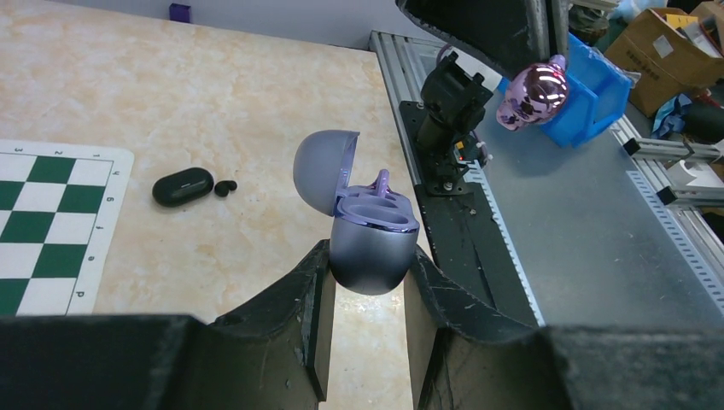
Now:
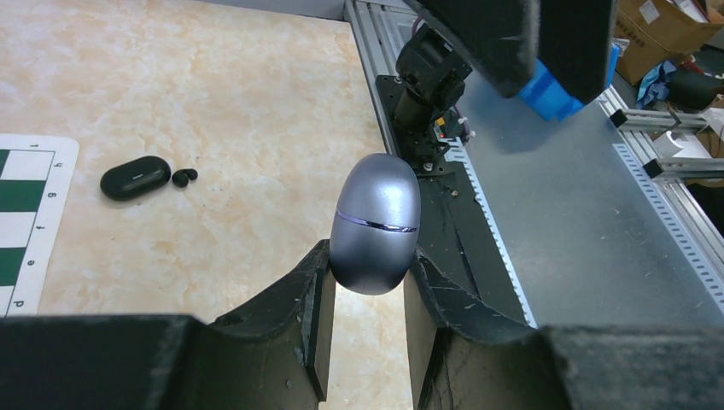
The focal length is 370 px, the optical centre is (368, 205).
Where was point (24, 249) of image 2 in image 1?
[85, 246]
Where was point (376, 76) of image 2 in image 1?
[400, 101]
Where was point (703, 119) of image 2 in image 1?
[717, 149]
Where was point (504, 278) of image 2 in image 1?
[520, 294]
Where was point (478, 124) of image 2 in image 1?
[496, 148]
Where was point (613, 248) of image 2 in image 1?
[627, 270]
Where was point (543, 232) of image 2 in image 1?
[558, 252]
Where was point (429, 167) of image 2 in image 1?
[448, 187]
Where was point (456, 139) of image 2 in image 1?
[474, 162]
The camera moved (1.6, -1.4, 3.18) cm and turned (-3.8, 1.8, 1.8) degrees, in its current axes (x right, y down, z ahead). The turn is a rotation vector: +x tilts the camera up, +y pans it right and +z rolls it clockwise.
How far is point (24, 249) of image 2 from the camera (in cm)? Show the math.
In image 1: (85, 246)
Lens distortion: small
With the camera's turn undone = (85, 246) rotated by (3.8, -1.8, -1.8) degrees = (69, 231)
Parallax in x = 69 - 24 = 45 px
Pixels from centre = 69 - 368 = -299 px
Depth = (focal length * move right - pixels from centre * move ahead) / parallax = (370 * 1.6 - (-299) * 3.18) / 45 = (592 - (-950.82)) / 45 = 1542.82 / 45 = 34.3 cm
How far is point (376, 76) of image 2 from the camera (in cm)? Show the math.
In image 1: (400, 101)
Lens distortion: small
With the camera's turn undone = (400, 101) rotated by (3.8, -1.8, -1.8) degrees = (385, 73)
Parallax in x = 385 - 376 = 9 px, too small to triangulate
Depth by eye ≈ 60.2 cm
